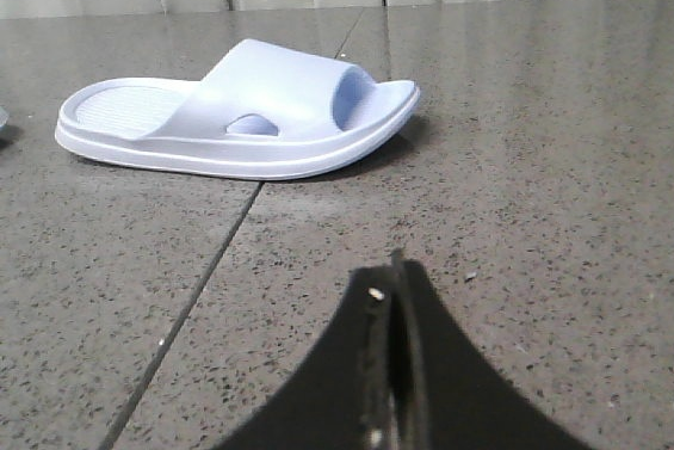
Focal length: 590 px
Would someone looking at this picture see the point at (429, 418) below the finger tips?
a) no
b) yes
b) yes
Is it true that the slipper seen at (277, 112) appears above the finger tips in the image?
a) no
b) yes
b) yes
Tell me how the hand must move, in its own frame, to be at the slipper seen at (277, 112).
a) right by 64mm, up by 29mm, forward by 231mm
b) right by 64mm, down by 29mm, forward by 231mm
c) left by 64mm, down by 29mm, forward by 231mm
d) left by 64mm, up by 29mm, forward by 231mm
c) left by 64mm, down by 29mm, forward by 231mm
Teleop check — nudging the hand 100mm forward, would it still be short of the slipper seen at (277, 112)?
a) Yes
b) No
a) Yes
